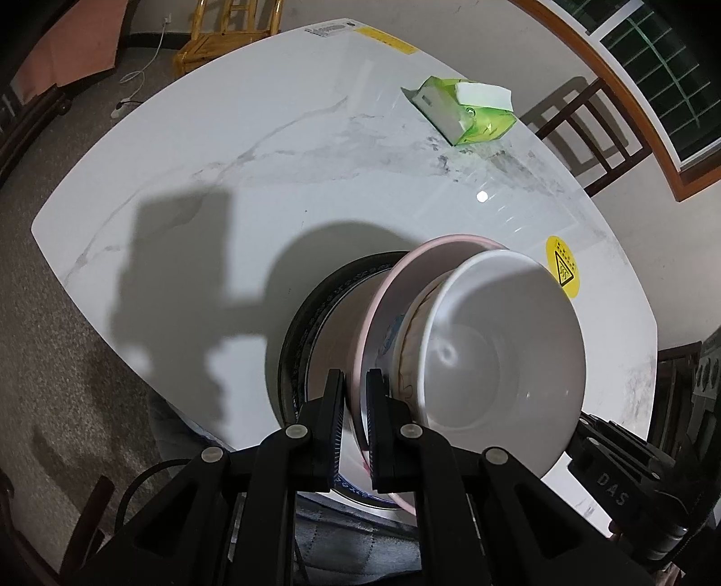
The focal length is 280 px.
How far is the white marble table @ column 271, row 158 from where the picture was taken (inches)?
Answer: 9.0
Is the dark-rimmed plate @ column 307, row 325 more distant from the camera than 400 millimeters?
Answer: no
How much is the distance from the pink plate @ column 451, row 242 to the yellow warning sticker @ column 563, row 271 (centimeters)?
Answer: 32.0
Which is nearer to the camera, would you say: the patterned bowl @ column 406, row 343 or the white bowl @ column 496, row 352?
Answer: patterned bowl
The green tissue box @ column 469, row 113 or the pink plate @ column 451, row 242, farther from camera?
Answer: green tissue box
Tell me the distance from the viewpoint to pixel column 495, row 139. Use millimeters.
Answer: 341
